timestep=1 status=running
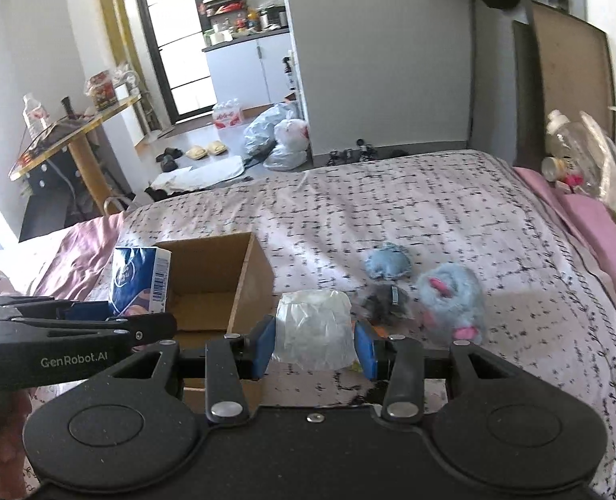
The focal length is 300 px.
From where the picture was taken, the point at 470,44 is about 1122 mm away.
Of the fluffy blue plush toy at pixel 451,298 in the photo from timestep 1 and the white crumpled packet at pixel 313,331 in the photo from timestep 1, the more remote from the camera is the fluffy blue plush toy.
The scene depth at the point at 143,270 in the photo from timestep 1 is 177 mm.
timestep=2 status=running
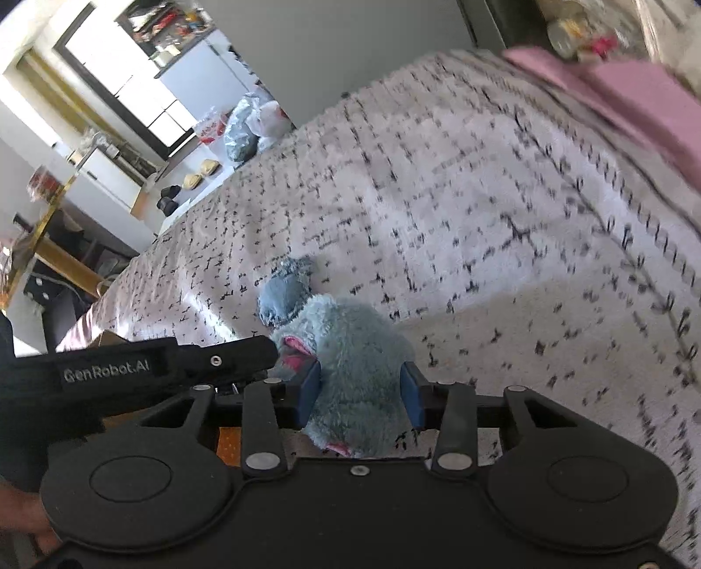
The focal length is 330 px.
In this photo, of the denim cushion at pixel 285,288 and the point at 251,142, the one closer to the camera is the denim cushion at pixel 285,288.
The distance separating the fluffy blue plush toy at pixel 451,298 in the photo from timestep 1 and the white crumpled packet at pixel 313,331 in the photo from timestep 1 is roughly 210 mm.
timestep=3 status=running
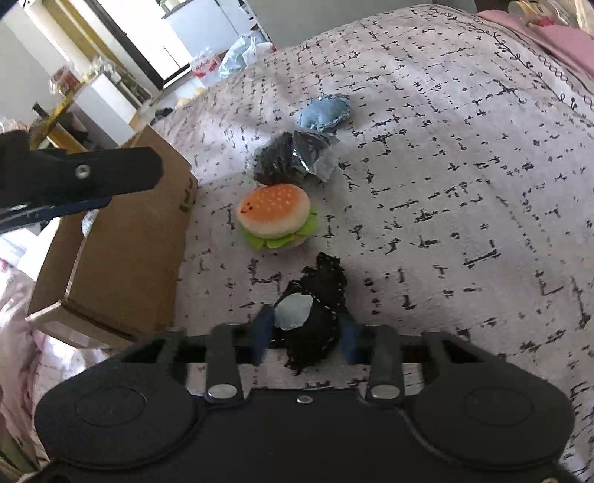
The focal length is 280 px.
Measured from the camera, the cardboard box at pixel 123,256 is 178 mm away.
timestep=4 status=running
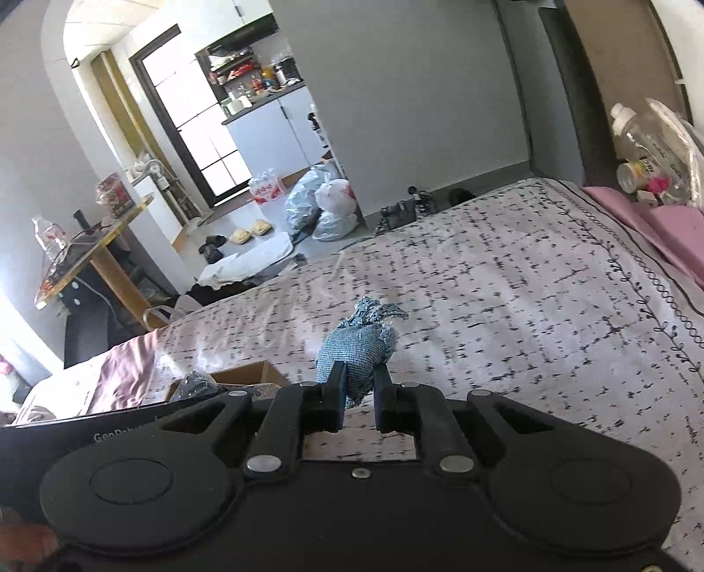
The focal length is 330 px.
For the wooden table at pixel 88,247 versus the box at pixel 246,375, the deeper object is the wooden table.
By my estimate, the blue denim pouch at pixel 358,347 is 138 mm from the camera.
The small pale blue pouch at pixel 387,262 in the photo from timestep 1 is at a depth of 400 mm.
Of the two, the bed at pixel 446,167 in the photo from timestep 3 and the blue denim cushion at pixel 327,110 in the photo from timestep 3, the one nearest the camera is the bed.
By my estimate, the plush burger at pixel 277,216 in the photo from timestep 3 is 175 mm from the camera.
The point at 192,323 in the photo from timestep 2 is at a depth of 354 mm.
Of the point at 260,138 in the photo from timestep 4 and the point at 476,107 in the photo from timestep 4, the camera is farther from the point at 260,138 in the photo from timestep 4.
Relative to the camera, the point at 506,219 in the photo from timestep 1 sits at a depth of 416 mm.
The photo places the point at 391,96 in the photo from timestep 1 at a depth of 1369 mm.
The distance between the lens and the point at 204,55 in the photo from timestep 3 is 1931 mm.
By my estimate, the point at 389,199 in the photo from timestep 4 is 1548 mm from the camera.
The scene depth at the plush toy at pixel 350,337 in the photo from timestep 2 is 142 mm.
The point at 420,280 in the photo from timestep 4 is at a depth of 484 mm.
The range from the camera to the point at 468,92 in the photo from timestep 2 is 300 mm.
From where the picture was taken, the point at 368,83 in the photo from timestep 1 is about 1324 mm away.
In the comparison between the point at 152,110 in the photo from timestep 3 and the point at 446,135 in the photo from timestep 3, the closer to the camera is the point at 446,135 in the photo from timestep 3.
